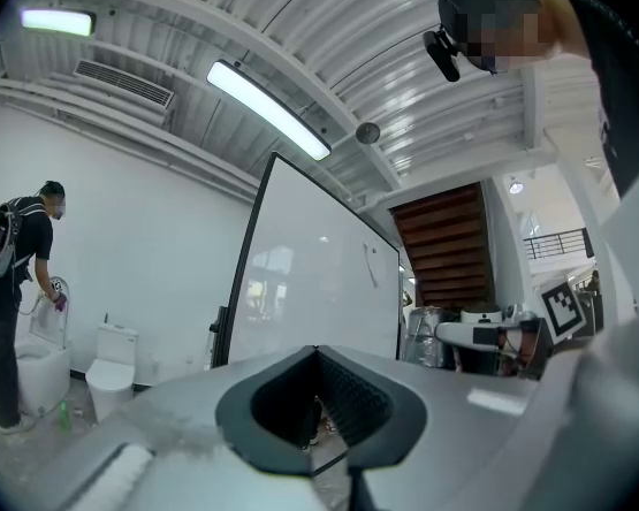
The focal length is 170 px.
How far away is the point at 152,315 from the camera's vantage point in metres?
1.266

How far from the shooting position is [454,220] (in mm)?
2010

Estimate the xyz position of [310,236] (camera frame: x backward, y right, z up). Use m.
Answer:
(-0.653, -0.034, 0.072)

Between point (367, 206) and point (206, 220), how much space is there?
202.0cm

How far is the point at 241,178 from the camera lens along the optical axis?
6.050ft

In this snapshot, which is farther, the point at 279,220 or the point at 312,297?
the point at 312,297

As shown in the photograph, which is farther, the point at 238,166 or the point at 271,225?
the point at 238,166

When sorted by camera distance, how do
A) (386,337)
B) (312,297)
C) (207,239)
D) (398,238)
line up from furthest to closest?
1. (398,238)
2. (207,239)
3. (386,337)
4. (312,297)

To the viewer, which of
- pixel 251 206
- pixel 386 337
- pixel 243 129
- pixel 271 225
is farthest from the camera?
pixel 251 206

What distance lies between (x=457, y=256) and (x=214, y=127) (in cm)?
361.5

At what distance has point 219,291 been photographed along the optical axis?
6.060ft

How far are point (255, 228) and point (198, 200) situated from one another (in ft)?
6.387

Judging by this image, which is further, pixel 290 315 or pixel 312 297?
pixel 312 297

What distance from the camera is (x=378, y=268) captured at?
3.313 feet

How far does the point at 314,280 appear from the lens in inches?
25.14

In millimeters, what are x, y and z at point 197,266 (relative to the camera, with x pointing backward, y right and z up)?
(-1713, -1388, -126)

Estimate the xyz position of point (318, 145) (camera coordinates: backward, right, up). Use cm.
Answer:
(-134.2, 0.0, 94.4)

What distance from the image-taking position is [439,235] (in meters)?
2.217

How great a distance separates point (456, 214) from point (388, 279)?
67.03 inches

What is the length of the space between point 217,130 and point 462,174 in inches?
105.85

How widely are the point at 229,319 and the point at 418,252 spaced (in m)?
2.829

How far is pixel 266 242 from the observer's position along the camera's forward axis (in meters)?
0.514

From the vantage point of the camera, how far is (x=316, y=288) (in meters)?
0.635
